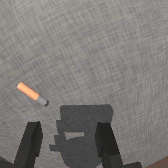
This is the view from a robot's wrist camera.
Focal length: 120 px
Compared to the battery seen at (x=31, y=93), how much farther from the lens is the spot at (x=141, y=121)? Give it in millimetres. 56
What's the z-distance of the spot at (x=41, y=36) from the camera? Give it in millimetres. 121
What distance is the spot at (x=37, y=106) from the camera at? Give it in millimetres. 161
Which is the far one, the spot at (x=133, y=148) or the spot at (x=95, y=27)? spot at (x=133, y=148)
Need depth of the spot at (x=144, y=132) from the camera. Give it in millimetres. 213
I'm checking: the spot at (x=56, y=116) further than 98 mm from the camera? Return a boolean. true
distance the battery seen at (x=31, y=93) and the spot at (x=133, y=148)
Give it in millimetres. 255
